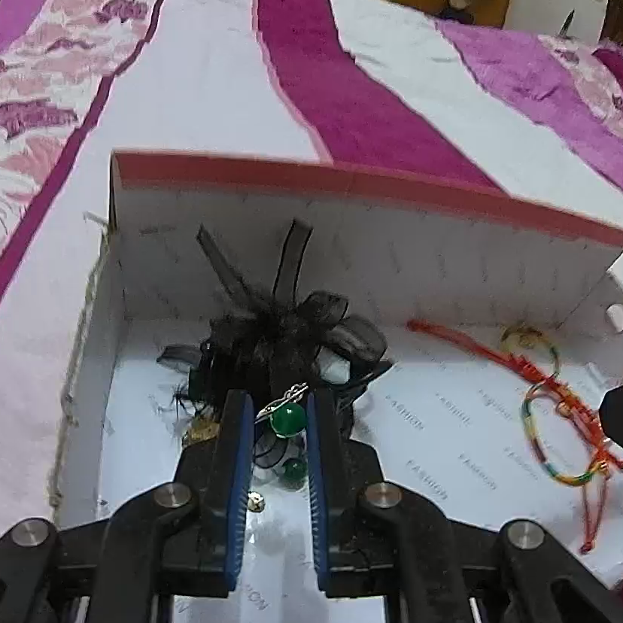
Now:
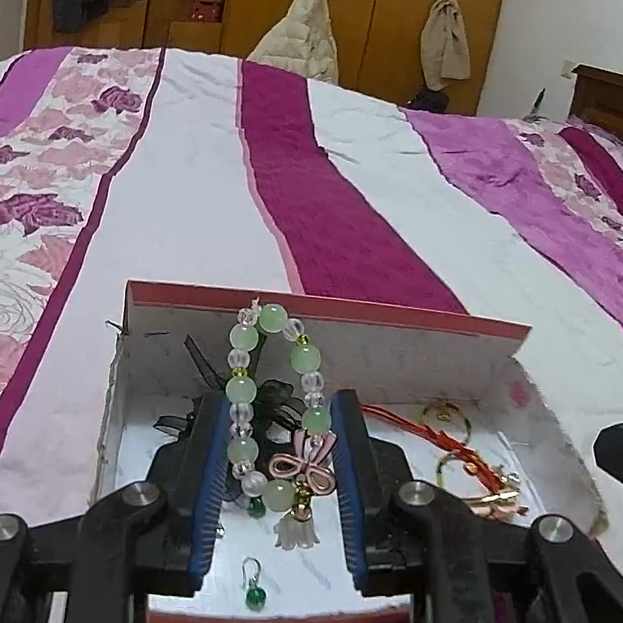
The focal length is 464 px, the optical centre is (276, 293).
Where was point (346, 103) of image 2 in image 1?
[371, 9]
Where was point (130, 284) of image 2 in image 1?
[116, 158]
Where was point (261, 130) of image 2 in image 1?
[281, 34]
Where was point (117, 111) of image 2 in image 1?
[121, 20]
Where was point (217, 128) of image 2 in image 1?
[233, 31]
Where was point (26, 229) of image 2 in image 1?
[10, 134]
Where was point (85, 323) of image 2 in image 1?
[71, 232]
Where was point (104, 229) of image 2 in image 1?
[102, 127]
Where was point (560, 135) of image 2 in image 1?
[595, 55]
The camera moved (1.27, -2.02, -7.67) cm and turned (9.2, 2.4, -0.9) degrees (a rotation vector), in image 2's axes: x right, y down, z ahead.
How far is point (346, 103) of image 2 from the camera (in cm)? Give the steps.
Same point in image 1: (371, 9)
Lens distortion: too large to triangulate
Depth by eye ≈ 111.2 cm
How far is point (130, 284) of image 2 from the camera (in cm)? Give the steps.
Same point in image 1: (116, 158)
Lens distortion: too large to triangulate
Depth by eye ≈ 23.7 cm
